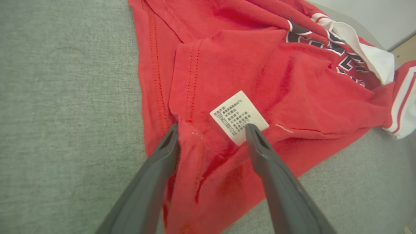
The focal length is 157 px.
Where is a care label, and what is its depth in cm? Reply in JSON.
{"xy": [239, 115], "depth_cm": 10.8}
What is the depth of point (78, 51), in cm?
10.8
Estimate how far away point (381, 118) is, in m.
0.176
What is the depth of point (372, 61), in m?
0.190
